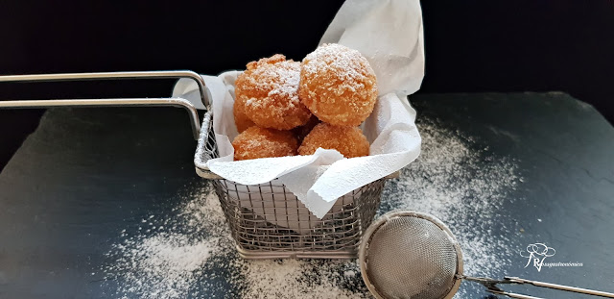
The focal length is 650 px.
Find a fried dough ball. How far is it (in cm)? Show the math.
Location: (338, 85)
Endpoints: (314, 51), (363, 120)
Span in the image = sqrt((363 - 314)^2 + (120 - 51)^2) = 85 px
True span ≈ 4.4 cm
Distance = focal length * true span / span in the image = 650 * 4.4 / 85 = 33.6 cm
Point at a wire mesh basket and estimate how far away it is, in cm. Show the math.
Location: (287, 214)
Endpoints: (197, 172), (360, 237)
Span in the image = sqrt((360 - 197)^2 + (237 - 172)^2) = 175 px
True span ≈ 9.4 cm
Distance = focal length * true span / span in the image = 650 * 9.4 / 175 = 34.9 cm
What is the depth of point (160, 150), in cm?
44.9
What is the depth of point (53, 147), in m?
0.453
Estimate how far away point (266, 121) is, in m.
0.349
